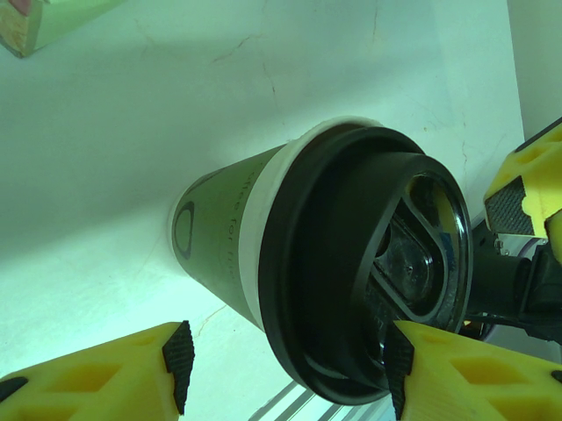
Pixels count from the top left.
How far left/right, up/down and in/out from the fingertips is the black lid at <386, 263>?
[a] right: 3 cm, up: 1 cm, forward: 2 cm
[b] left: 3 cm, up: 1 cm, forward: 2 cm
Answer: a
